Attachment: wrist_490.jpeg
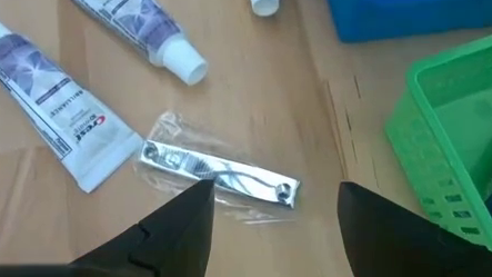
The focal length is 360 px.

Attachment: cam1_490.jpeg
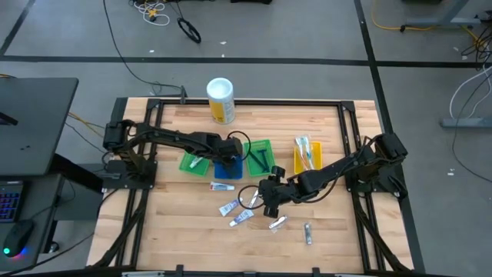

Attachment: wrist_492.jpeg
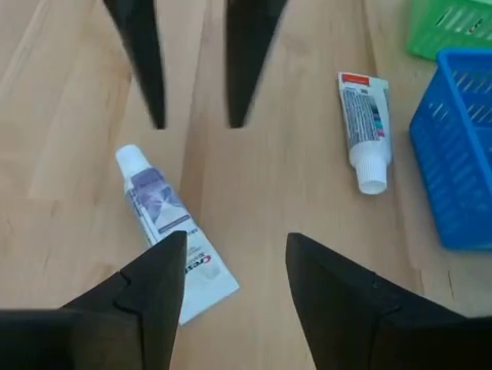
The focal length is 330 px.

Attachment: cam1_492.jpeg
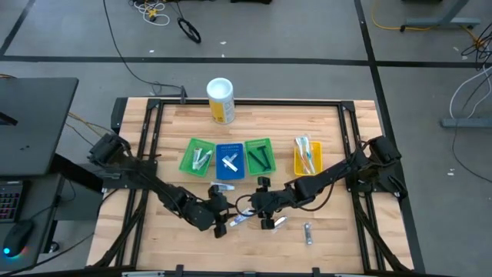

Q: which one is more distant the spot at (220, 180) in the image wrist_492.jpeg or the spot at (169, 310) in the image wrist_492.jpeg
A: the spot at (220, 180) in the image wrist_492.jpeg
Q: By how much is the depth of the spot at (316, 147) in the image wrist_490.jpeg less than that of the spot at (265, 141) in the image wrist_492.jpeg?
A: 0.034 m
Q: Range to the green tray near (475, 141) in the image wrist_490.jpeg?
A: 0.197 m
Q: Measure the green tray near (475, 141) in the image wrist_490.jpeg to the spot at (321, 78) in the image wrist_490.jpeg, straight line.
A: 0.091 m
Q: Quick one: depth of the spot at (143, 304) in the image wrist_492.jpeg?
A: 0.059 m
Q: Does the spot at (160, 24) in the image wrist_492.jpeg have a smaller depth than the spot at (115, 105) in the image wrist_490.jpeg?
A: no
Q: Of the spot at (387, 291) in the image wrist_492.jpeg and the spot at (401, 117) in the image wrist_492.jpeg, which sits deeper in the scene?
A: the spot at (401, 117) in the image wrist_492.jpeg
